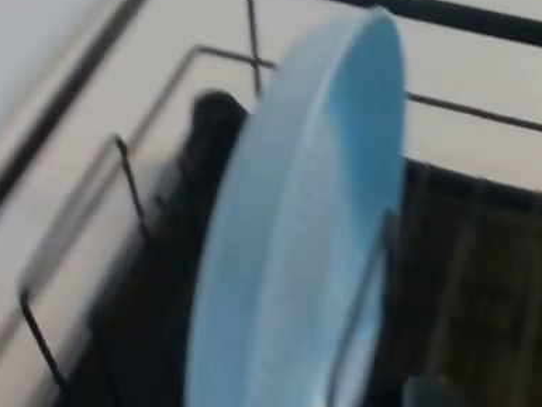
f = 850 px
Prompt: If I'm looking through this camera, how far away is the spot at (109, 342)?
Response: 39.7 centimeters, roughly.

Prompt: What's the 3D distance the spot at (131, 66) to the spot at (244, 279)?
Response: I get 38.6 centimeters.

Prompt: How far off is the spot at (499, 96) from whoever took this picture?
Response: I'd estimate 50.0 centimeters.

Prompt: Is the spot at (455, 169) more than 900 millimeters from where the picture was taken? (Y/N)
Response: N

